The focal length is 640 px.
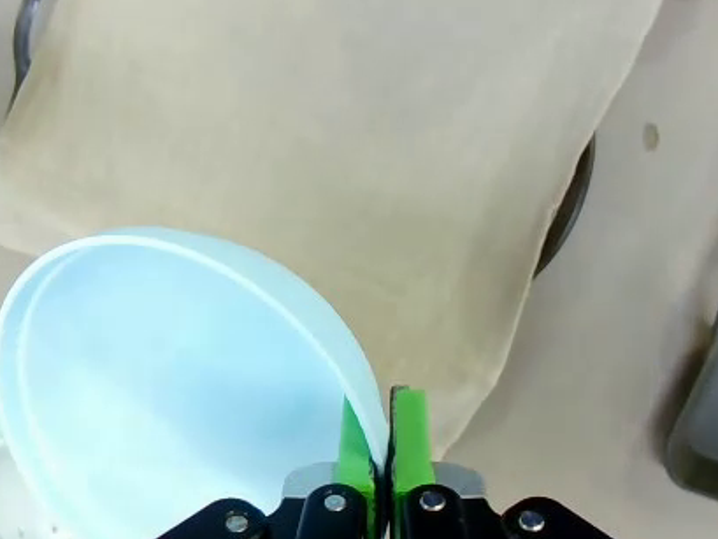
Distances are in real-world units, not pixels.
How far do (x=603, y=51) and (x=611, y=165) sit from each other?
7.3cm

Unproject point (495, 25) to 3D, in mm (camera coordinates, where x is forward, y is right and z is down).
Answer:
(369, 84, -151)

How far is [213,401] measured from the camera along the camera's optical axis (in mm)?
177

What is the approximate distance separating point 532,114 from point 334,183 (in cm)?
13.3

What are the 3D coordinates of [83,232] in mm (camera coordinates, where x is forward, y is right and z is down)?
(439, -203, -26)

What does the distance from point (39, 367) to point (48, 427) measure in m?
0.020

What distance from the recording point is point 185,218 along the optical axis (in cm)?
43.2

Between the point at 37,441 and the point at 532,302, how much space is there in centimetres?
31.0

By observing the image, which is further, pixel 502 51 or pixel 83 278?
pixel 502 51

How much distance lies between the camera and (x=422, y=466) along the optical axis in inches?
5.04

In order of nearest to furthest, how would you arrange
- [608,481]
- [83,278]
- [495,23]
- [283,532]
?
[283,532] → [83,278] → [495,23] → [608,481]

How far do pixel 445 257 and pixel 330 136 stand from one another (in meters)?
0.107

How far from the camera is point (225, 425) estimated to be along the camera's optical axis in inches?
7.07

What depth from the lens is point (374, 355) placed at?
0.405 m

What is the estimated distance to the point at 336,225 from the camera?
41.0cm

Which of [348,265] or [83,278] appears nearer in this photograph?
[83,278]

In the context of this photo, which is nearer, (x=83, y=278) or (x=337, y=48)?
(x=83, y=278)

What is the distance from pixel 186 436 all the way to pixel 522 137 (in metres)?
0.279

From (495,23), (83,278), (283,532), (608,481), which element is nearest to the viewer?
(283,532)

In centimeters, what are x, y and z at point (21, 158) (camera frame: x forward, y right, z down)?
(44.9, -26.5, -8.6)

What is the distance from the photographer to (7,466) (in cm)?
57.8

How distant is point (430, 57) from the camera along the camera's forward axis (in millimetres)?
382

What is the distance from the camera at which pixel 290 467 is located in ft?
0.588
